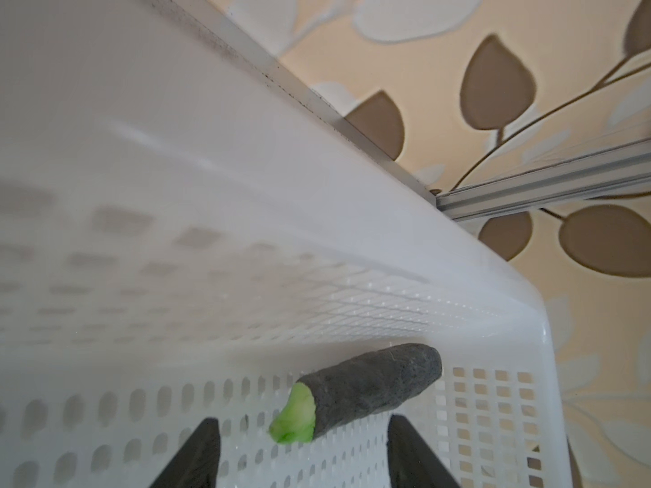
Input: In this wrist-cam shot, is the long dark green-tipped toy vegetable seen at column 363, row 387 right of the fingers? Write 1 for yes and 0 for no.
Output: 1
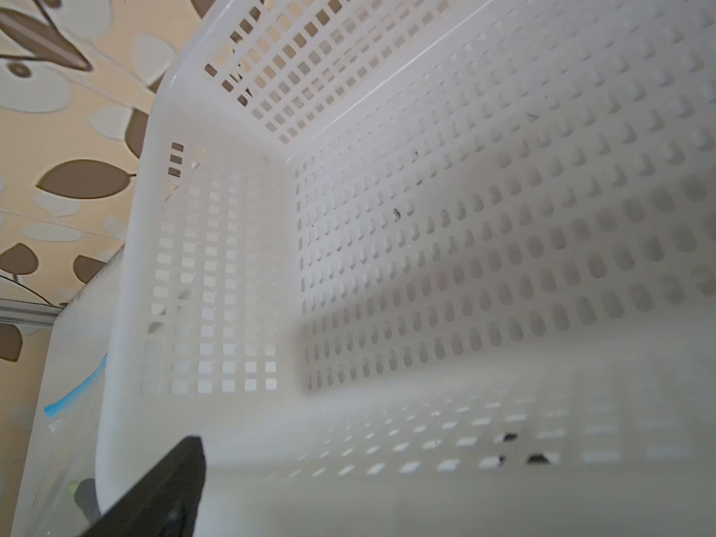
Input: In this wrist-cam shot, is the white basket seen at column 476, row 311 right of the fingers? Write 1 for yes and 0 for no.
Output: 1
